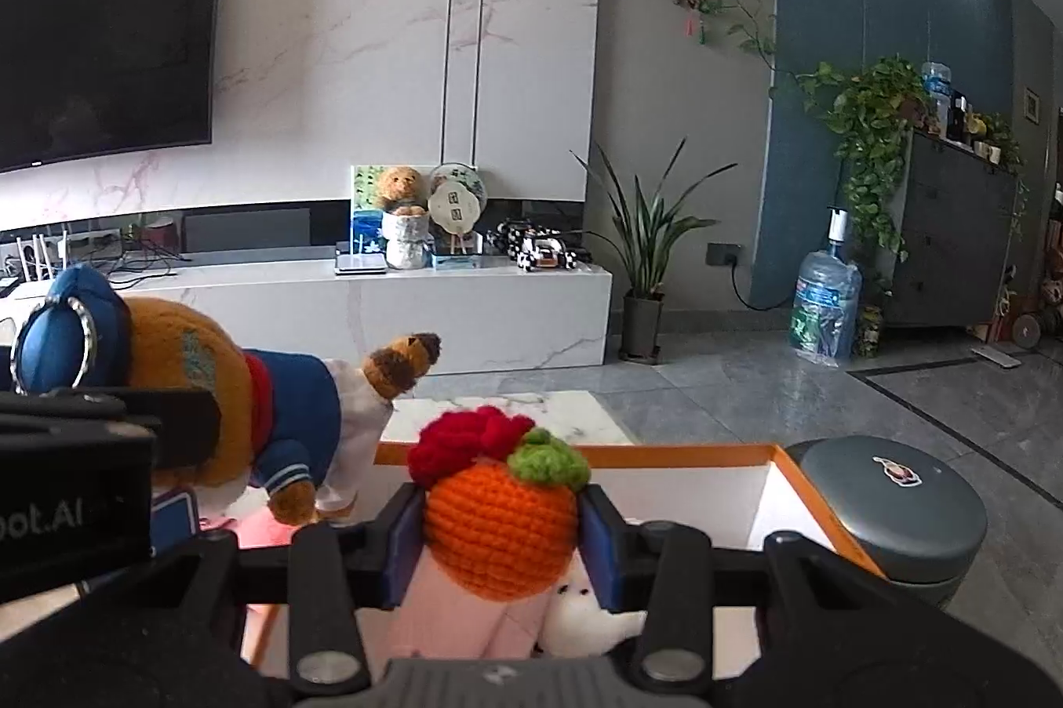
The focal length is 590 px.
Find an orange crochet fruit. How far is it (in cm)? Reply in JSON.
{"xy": [502, 535], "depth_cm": 11.5}
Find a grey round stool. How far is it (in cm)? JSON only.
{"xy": [907, 507], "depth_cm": 47.2}
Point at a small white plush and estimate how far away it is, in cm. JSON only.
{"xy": [580, 627], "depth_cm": 28.3}
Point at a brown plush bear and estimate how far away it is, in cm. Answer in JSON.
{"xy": [402, 185], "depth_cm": 162.0}
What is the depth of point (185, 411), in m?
0.111
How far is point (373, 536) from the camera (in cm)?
9.9
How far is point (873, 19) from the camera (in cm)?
190.4
